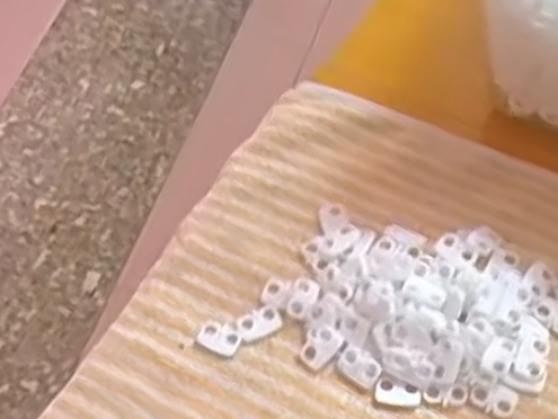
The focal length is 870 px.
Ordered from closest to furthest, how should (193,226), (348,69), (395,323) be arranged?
(395,323) → (193,226) → (348,69)

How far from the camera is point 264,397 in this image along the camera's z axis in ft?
1.171

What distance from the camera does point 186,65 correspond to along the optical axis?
1147 millimetres

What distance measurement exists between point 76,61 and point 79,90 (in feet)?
0.182

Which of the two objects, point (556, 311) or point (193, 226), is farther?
point (193, 226)

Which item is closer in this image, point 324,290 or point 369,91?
point 324,290

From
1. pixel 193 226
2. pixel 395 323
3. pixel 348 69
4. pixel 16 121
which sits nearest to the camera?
pixel 395 323

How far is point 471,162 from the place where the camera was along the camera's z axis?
0.398m

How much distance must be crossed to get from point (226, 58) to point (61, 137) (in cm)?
23.1

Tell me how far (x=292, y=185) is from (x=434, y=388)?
11.9 centimetres

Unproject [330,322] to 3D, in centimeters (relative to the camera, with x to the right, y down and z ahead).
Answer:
(2.2, 4.7, 36.3)

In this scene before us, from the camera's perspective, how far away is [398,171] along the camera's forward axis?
403 mm

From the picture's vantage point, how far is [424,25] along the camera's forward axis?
47.2 centimetres

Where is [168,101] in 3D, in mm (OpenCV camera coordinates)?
(-138, -135, 1123)

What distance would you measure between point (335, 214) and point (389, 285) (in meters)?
0.048

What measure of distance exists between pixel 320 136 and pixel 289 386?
4.95 inches

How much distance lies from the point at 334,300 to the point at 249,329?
3.8 cm

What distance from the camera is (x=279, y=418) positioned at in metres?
0.351

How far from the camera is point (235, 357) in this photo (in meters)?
0.366

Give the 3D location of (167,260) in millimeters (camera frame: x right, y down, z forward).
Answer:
(-50, 23, 398)

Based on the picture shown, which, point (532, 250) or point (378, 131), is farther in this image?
point (378, 131)

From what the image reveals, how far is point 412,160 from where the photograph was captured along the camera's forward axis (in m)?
0.406

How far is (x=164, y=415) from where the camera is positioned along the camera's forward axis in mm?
356
